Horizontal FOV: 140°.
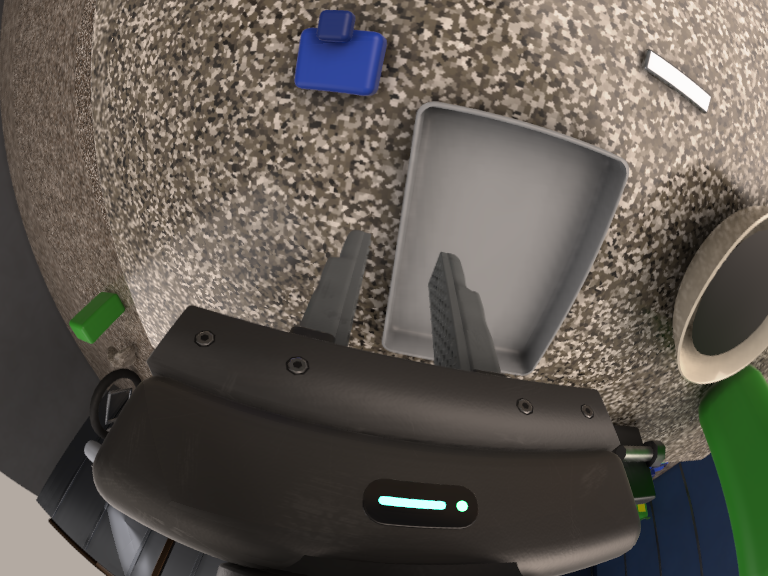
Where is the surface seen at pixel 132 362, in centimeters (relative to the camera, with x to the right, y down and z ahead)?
(-226.8, 67.2, 214.9)

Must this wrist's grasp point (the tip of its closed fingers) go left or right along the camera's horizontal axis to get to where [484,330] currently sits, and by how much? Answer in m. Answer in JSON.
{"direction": "right", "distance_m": 0.026}

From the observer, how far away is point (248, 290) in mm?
304

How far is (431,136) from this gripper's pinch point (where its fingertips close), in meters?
0.096

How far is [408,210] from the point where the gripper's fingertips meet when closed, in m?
0.076

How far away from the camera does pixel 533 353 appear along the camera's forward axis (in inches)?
10.18

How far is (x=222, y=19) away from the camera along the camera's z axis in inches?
6.10

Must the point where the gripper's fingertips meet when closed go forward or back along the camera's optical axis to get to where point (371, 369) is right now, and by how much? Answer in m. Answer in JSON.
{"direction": "back", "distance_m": 0.089}

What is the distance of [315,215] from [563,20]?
23.4 cm

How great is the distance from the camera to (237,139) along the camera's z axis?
214 mm

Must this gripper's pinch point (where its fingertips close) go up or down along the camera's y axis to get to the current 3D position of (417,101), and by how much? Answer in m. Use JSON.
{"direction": "up", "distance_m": 0.108}

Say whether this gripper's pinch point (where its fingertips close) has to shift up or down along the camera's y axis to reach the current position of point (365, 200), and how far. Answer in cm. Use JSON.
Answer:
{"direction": "up", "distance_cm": 5.1}

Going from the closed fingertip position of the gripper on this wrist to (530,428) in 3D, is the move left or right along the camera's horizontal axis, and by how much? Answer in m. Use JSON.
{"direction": "right", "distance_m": 0.023}

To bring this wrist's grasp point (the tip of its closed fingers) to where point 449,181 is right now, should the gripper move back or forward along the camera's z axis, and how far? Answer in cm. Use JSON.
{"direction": "forward", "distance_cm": 5.3}

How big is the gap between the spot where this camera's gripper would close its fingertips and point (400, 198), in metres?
0.087

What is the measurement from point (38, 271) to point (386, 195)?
4321mm

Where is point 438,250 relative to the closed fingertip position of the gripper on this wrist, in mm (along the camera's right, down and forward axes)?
(33, -15, 85)

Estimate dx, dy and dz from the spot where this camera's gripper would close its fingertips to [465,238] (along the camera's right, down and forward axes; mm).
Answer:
(52, -23, 75)

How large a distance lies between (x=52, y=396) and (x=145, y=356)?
237.7cm

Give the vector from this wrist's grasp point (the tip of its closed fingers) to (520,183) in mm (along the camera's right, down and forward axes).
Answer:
(85, -58, 42)
